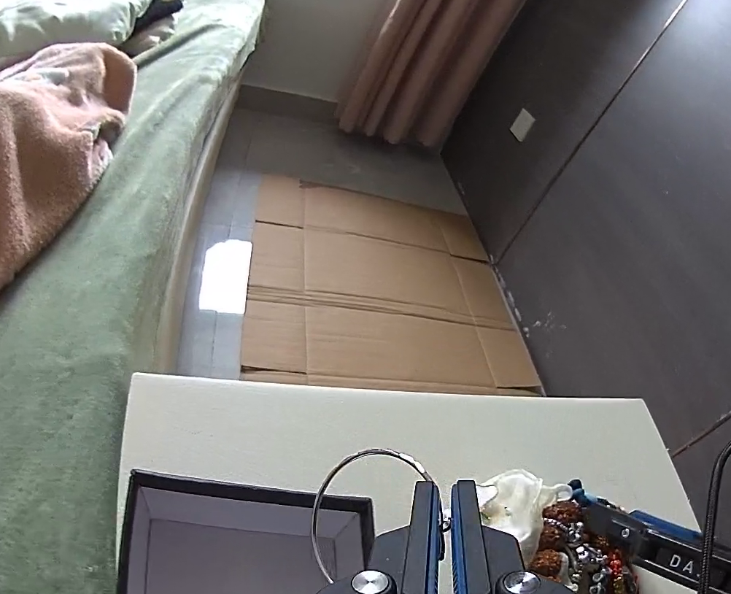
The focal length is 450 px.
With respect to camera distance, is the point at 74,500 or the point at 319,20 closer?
the point at 74,500

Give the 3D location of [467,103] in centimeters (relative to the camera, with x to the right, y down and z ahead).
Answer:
(35.7, -75.6, 159.0)

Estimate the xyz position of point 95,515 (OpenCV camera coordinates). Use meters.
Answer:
(-0.145, 0.101, 0.181)

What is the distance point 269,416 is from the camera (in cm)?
25.3

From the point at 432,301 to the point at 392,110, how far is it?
2.568 feet

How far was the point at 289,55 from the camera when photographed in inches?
55.52

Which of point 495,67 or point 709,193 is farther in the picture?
point 495,67

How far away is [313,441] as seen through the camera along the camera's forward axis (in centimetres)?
25.0

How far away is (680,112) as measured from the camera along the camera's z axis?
703mm

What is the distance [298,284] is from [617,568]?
858 millimetres

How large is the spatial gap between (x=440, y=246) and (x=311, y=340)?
54.6 cm

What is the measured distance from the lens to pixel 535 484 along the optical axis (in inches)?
9.59

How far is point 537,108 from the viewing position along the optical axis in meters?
1.176

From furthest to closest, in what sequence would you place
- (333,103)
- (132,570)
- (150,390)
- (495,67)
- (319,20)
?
(333,103)
(495,67)
(319,20)
(150,390)
(132,570)

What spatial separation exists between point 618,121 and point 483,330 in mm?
614

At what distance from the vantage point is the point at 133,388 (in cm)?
23.4

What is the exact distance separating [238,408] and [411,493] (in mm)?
113

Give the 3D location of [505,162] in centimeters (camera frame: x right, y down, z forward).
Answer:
(41.1, -42.7, 129.7)

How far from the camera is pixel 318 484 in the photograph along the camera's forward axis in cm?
23.1

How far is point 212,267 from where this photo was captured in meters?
0.947

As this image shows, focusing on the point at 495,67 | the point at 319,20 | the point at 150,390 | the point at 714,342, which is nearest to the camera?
the point at 150,390

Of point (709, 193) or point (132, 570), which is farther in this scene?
point (709, 193)

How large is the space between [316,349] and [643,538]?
0.745 m
